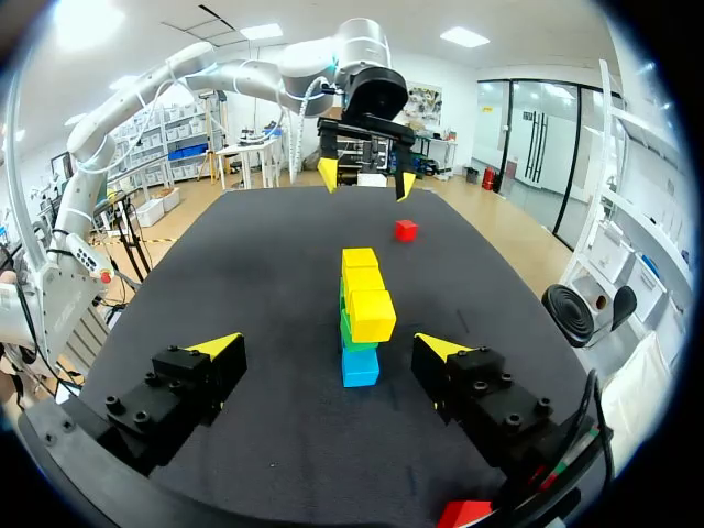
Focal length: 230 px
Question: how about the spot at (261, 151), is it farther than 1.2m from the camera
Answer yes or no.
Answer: Yes

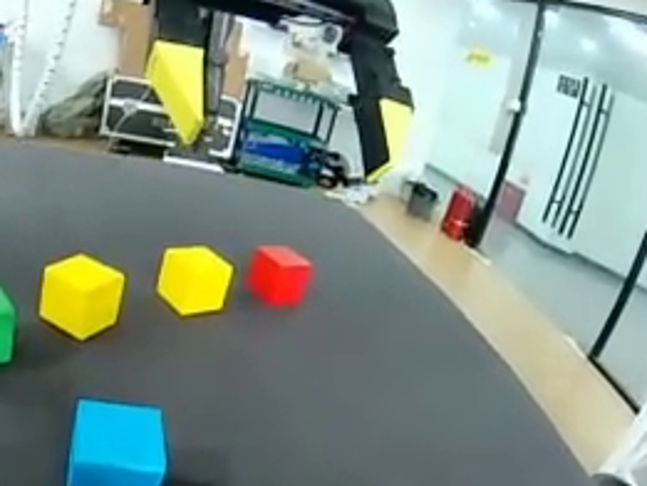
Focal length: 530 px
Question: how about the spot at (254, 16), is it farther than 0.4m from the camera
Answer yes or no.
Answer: No

